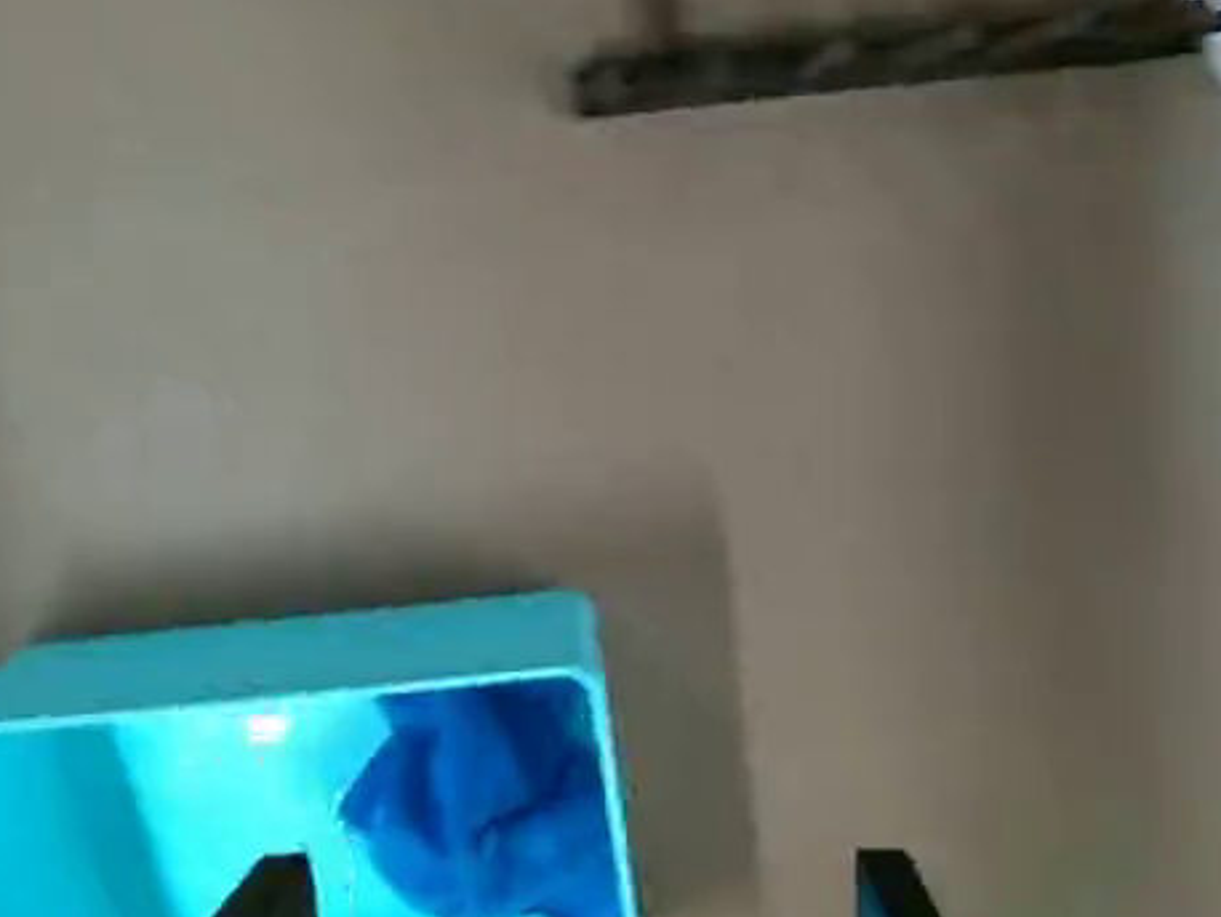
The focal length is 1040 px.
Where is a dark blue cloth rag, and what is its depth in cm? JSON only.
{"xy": [478, 806], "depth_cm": 49.4}
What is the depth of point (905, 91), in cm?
44.4
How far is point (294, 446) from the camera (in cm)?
49.7
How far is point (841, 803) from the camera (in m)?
0.57
